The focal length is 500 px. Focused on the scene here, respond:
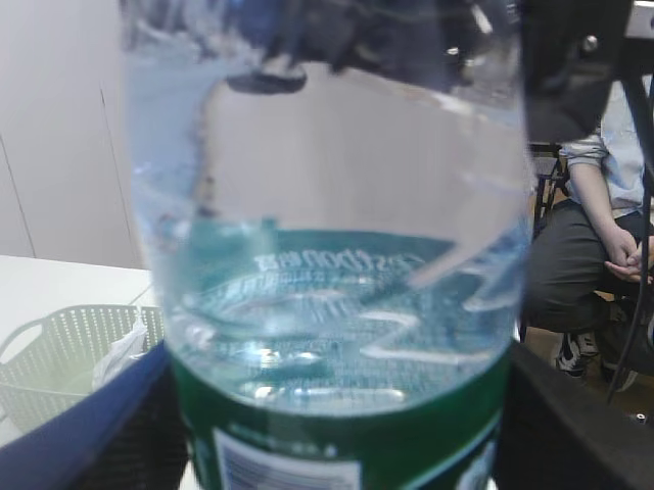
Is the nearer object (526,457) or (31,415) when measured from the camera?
(526,457)

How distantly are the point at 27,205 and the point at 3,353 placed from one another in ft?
2.747

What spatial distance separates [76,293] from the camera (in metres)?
0.836

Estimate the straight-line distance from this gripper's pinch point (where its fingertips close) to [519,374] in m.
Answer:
0.043

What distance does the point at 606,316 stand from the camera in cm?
131.6

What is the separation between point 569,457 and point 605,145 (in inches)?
58.41

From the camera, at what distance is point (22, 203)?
1.251 m

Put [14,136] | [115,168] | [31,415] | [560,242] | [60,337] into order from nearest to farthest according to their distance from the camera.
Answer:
[31,415], [60,337], [14,136], [560,242], [115,168]

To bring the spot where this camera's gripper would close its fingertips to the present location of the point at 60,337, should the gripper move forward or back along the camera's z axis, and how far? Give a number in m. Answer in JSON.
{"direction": "forward", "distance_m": 0.502}

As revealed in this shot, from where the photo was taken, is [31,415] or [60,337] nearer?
[31,415]

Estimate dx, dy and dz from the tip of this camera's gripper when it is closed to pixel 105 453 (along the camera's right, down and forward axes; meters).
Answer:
(-0.034, 0.001, -0.047)

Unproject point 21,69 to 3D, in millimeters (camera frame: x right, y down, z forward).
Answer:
(-716, -369, 1187)

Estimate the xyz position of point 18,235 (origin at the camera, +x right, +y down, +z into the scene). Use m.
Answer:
(-0.763, 0.019, 1.254)

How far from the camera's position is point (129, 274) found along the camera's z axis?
0.892 metres

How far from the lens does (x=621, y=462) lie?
2.61 inches

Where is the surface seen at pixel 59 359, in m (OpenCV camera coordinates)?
(-0.329, 0.162, 0.622)

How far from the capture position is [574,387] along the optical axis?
89 mm

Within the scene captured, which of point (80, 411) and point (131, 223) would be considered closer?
point (80, 411)

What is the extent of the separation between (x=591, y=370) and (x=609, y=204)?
482mm

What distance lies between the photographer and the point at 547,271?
126.2cm

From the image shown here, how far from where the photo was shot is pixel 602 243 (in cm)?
129.0

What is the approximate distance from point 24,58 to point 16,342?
884mm

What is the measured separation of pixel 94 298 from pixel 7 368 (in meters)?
0.275

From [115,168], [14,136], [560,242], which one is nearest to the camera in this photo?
[14,136]

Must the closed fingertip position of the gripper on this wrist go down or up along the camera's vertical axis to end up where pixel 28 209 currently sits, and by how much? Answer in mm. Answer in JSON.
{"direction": "up", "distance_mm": 76}

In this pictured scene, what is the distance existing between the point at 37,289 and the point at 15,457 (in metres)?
0.898

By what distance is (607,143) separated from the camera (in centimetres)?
135.0
